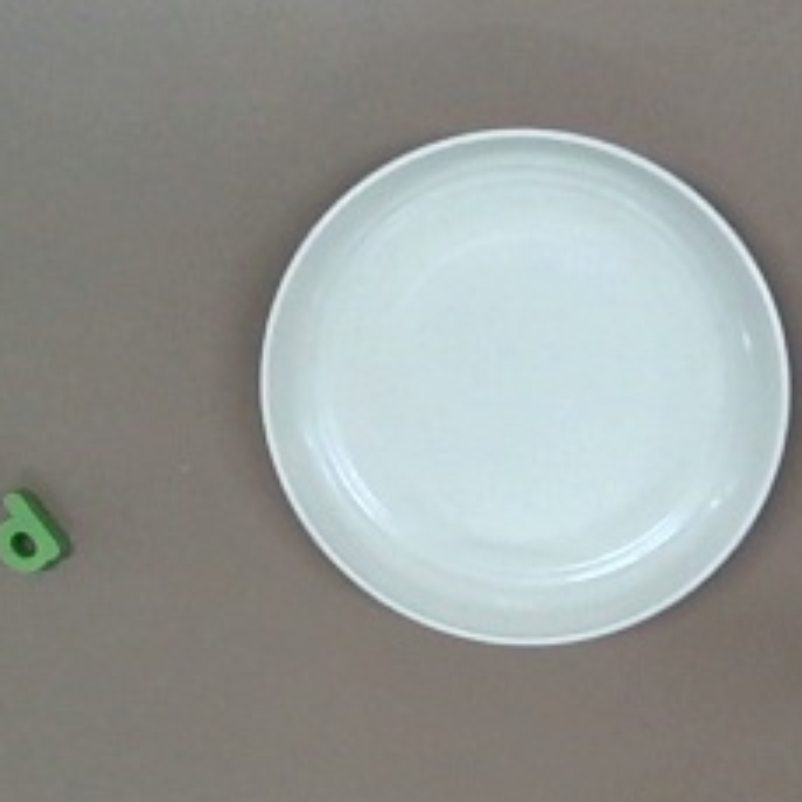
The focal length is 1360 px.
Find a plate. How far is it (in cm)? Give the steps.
Position in the image: (527, 344)
Endpoints: (264, 386), (786, 386)
Apparent size = 786 − 264 = 522 px
Physical size ≈ 19.7 cm
Depth = focal length × physical size ÷ apparent size = 1360 × 19.7 ÷ 522 = 51.3 cm
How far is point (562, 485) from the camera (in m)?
0.537
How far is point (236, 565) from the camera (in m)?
0.561
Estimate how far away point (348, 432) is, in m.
0.535
